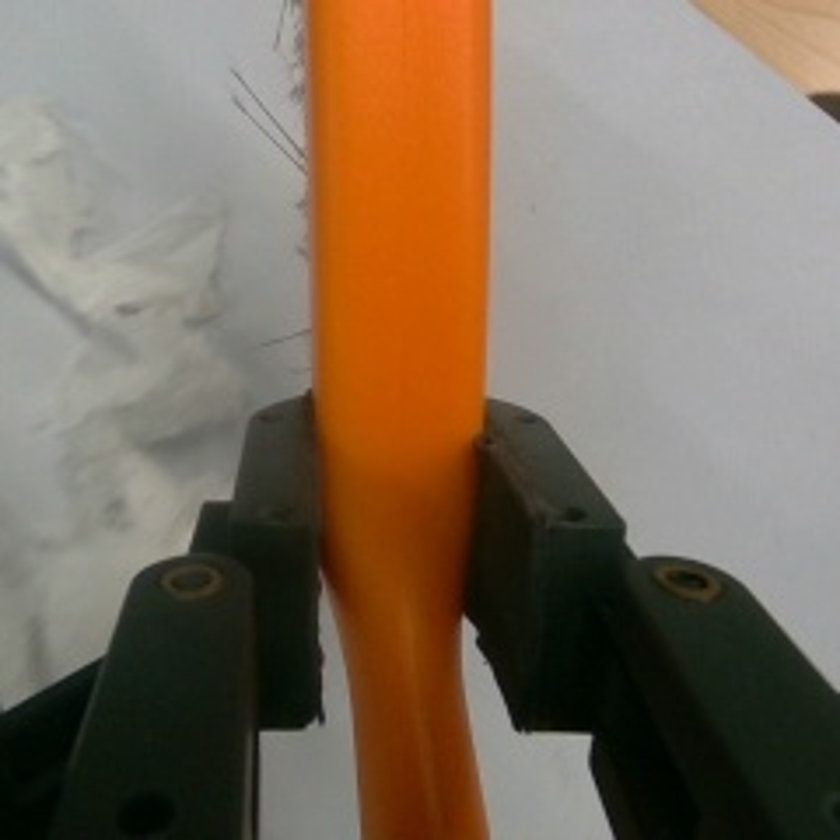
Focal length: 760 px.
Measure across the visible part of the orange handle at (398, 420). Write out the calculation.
Actual size ≈ 2.0 cm
Edges: (320, 420), (481, 420)
Apparent size = 481 - 320 = 161 px
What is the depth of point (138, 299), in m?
0.209
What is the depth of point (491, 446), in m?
0.092
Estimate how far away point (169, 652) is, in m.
0.062
